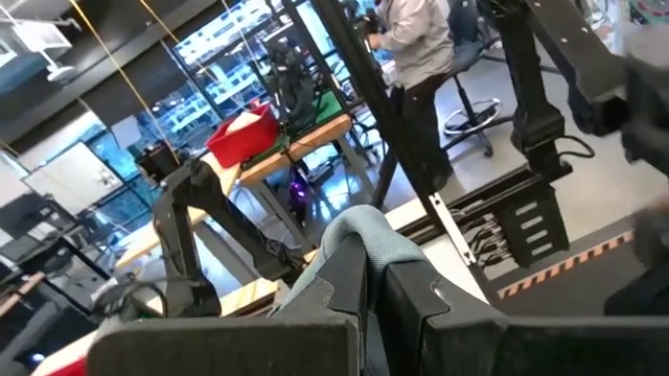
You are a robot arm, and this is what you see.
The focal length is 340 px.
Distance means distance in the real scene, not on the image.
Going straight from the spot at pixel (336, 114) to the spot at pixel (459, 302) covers 205.2cm.
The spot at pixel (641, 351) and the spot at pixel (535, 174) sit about 78.8cm from each other.
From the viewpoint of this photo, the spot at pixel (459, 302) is 6.3cm away.
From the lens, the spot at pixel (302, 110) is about 214.3cm away.
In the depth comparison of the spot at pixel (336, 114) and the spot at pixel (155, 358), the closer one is the spot at pixel (155, 358).
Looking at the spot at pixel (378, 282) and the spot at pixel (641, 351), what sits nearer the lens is the spot at pixel (641, 351).
